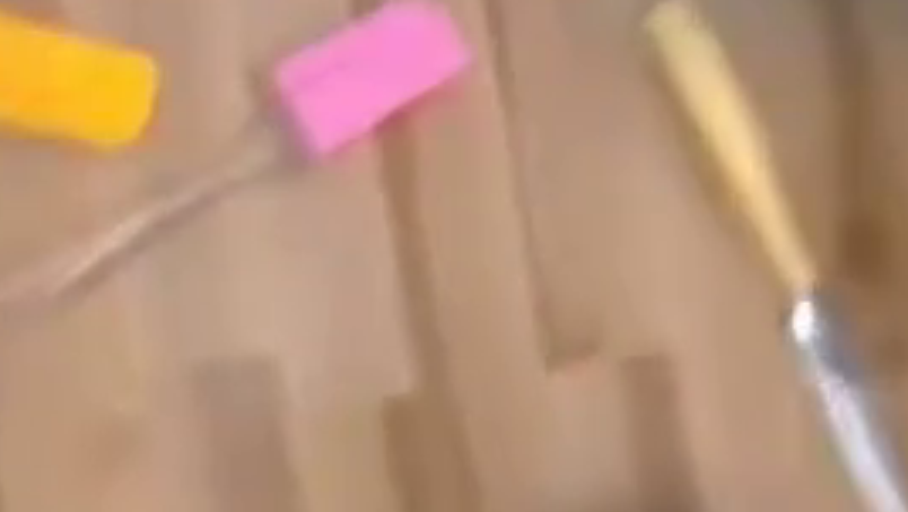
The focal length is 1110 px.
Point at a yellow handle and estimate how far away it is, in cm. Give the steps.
Location: (692, 55)
Edge pixels: (662, 0), (812, 285)
Apparent size = sqrt((812 - 662)**2 + (285 - 0)**2) = 322 px
Actual size ~ 10.9 cm
Depth = focal length * actual size / apparent size = 1110 * 10.9 / 322 = 37.6 cm
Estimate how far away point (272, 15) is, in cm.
35.1
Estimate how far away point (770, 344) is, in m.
0.387
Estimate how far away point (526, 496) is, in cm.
36.7
